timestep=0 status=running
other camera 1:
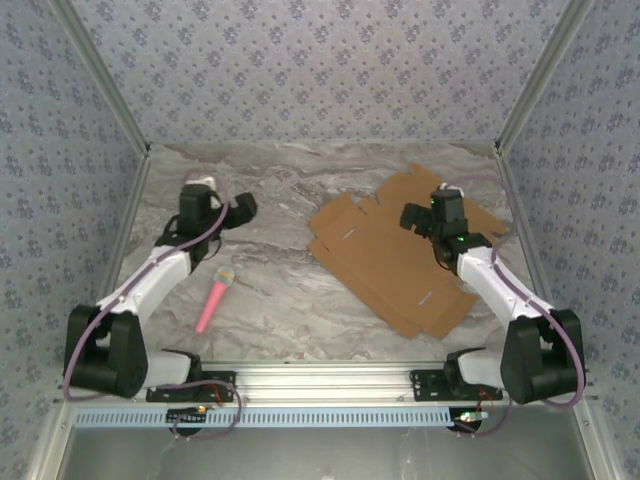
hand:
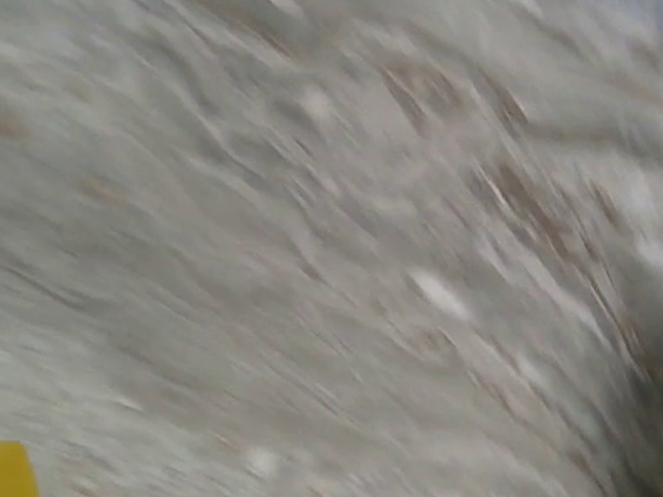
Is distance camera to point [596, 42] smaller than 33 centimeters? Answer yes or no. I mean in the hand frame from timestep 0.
No.
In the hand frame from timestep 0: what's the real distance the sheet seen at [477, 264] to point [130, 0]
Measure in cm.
Roughly 21.0 centimeters.
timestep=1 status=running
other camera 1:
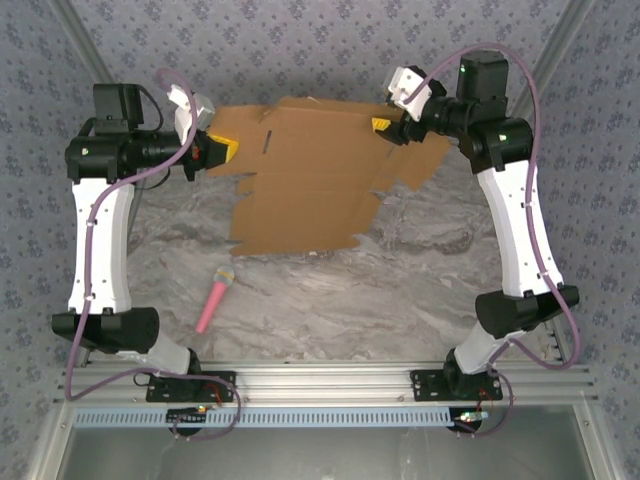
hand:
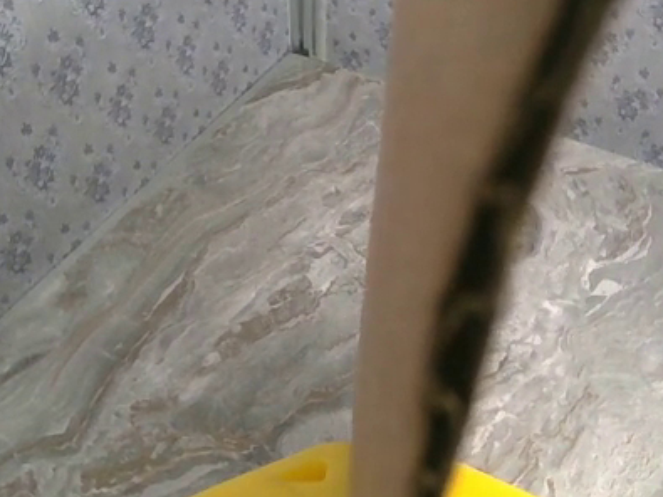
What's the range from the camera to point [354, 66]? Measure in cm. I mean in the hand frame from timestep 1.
Roughly 101.2 centimeters.
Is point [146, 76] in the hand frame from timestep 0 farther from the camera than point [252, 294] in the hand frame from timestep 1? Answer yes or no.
No.
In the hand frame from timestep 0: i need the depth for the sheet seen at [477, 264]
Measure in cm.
Roughly 32.7 centimeters.
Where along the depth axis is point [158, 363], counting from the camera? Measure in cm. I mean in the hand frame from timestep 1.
Roughly 60.7 centimeters.
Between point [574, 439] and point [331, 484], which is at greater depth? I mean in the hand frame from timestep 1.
Point [574, 439].
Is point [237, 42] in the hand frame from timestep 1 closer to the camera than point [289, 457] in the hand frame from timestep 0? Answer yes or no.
No.
